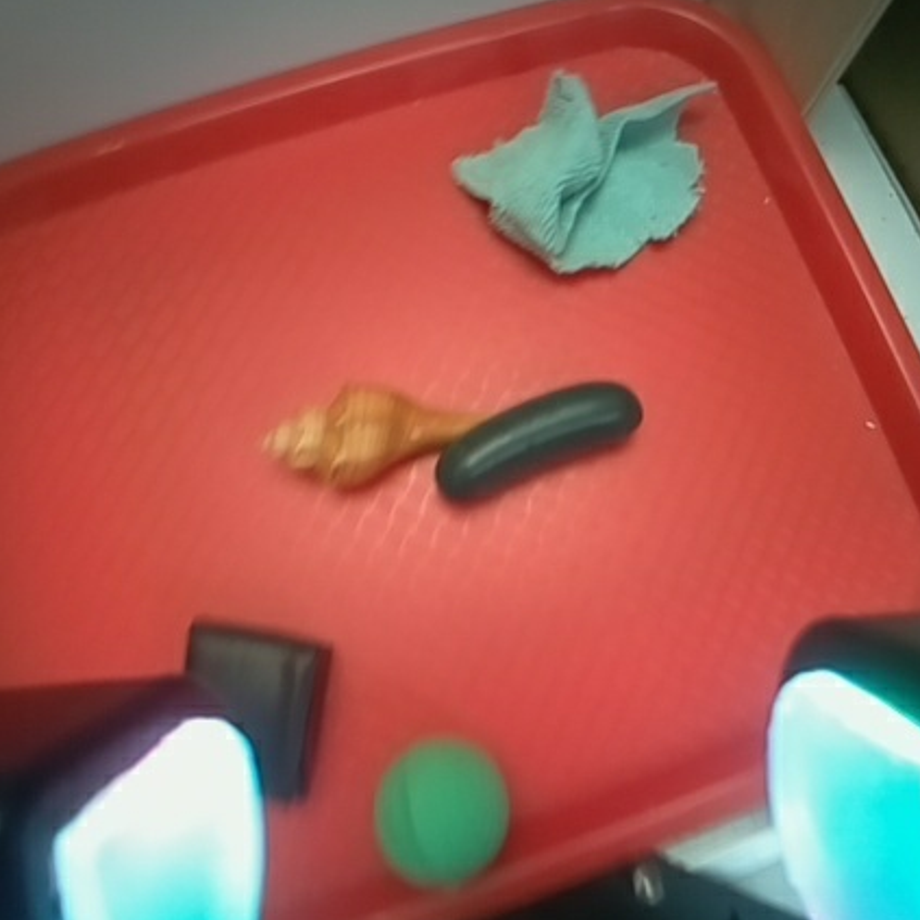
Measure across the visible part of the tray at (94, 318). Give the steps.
Real size: about 30.7 cm
Edges: (241, 88), (535, 898)
Size in pixels = sqrt((535 - 241)^2 + (898 - 88)^2) = 862 px
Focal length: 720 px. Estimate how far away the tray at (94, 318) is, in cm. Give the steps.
Depth = focal length * real size / size in pixels = 720 * 30.7 / 862 = 25.6 cm
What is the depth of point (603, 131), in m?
0.27
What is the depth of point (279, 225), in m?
0.27
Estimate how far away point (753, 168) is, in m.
0.28
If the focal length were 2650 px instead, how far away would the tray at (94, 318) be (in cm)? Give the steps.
Depth = focal length * real size / size in pixels = 2650 * 30.7 / 862 = 94.4 cm
